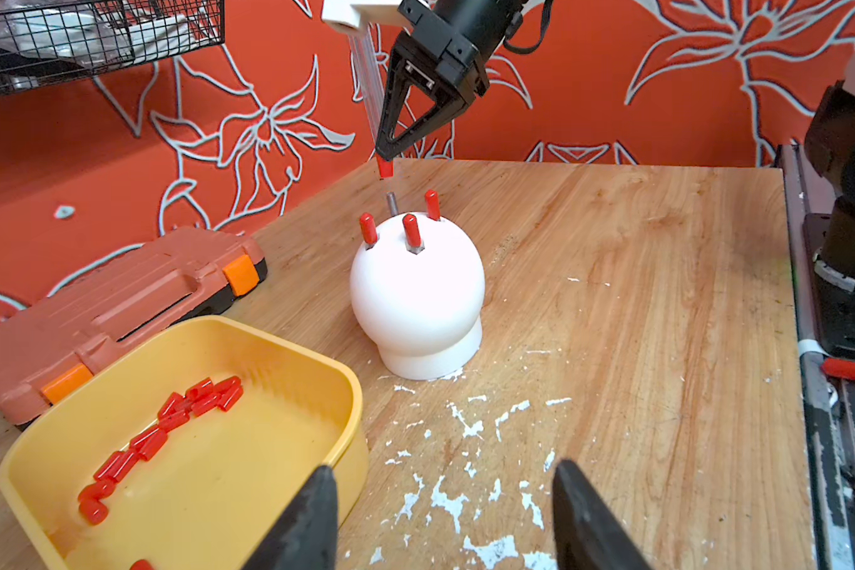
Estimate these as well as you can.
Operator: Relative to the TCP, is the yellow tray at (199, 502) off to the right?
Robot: no
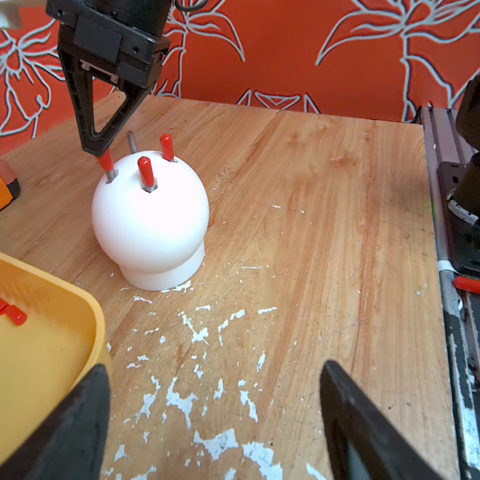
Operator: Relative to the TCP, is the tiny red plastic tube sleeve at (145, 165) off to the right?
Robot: no
